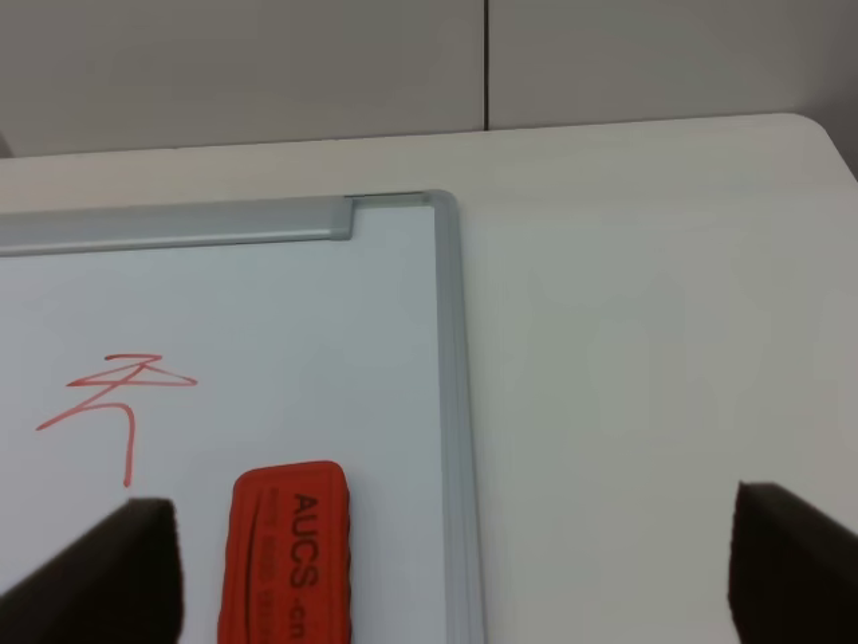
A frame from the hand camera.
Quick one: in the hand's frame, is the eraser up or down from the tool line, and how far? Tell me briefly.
A correction of 17.6 centimetres down.
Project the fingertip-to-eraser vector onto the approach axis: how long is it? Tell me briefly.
22.0 centimetres.
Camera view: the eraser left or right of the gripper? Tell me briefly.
Easy: left.
